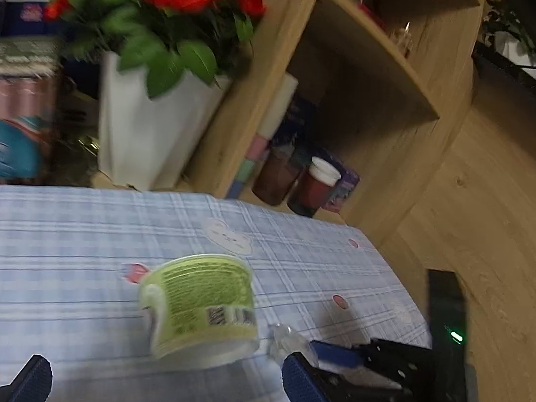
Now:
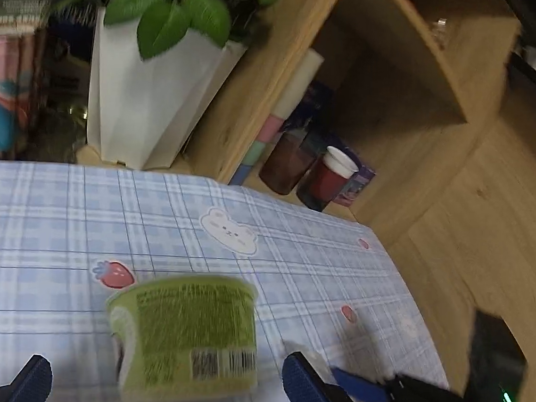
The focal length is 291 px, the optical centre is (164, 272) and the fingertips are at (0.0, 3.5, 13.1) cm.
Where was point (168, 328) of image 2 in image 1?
[188, 293]
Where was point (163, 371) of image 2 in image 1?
[187, 323]
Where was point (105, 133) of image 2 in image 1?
[116, 161]
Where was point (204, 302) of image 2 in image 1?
[212, 274]
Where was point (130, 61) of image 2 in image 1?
[136, 98]
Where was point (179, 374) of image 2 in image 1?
[199, 324]
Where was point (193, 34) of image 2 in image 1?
[187, 74]
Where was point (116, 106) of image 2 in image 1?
[125, 137]
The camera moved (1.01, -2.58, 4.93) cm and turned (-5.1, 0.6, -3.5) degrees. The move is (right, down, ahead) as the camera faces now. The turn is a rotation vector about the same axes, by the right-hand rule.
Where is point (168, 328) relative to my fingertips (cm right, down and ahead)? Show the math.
Same point in image 1: (188, 293)
Lens distortion: small
Without the rotation = (188, 293) rotated by (5.1, -0.6, 3.5) degrees = (184, 268)
Shift in y = 268 - 328 = -60 px
Pixels from centre = 268 - 272 = -4 px
Depth = (focal length · move down - pixels from centre · move ahead) / shift = (291 · (-2.58) - (-4) · 4.93) / (-60) = (-750.78 - (-19.72)) / (-60) = -731.06 / (-60) = 12.2 cm
Right of the camera = (x - centre x) · depth / focal length = (168 - 164) · 12.2 / 291 = 0.2 cm
Down from the camera = (y - centre y) · depth / focal length = (328 - 272) · 12.2 / 291 = 2.3 cm
From the fingertips = (right, down, depth) - fingertips = (0.2, 2.3, 12.2) - (0.0, 3.5, 13.1) = (0.2, -1.2, -0.9) cm
Between the fingers? maybe
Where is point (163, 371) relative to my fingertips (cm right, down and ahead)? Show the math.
Same point in image 1: (187, 323)
Lens distortion: small
Without the rotation = (187, 323) rotated by (5.1, -0.6, 3.5) degrees = (181, 298)
Shift in y = 298 - 371 = -73 px
Pixels from centre = 298 - 272 = 26 px
Depth = (focal length · move down - pixels from centre · move ahead) / shift = (291 · (-2.58) - 26 · 4.93) / (-73) = (-750.78 - 128.18) / (-73) = -878.96 / (-73) = 12.0 cm
Right of the camera ≈ 0.0 cm
Down from the camera ≈ 4.3 cm
From the fingertips = (right, down, depth) - fingertips = (0.0, 4.3, 12.0) - (0.0, 3.5, 13.1) = (0.0, 0.8, -1.1) cm
Between the fingers? yes
